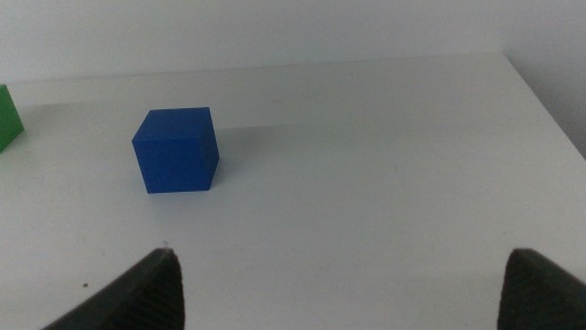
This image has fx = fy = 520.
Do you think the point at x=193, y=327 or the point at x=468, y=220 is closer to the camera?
The point at x=193, y=327
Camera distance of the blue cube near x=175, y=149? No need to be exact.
Approximately 41 centimetres
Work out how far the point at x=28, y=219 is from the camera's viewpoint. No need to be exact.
Approximately 42 centimetres
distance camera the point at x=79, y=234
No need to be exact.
Approximately 40 centimetres
